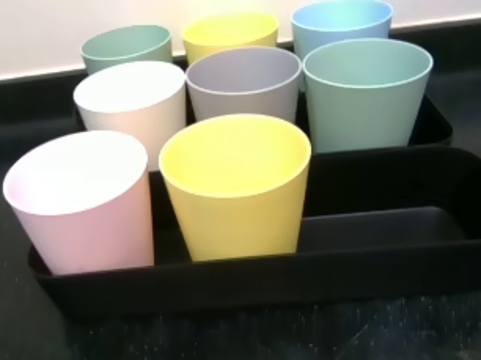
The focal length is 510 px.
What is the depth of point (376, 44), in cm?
36.3
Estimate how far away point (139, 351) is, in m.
0.282
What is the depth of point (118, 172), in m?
0.309
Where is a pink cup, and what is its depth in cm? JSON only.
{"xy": [76, 183], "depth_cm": 31.2}
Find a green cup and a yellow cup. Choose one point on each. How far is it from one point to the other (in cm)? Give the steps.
Green cup: pixel (368, 73), depth ≈ 36.9 cm
Yellow cup: pixel (233, 161), depth ≈ 31.6 cm
Offset in the image plane ≈ 12.6 cm
Depth offset = 36.9 - 31.6 = 5.3 cm
Total distance = sqrt(offset in the image plane^2 + depth offset^2) = sqrt(12.6^2 + 5.3^2) = 13.7 cm
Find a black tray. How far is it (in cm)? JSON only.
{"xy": [414, 217], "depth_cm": 33.0}
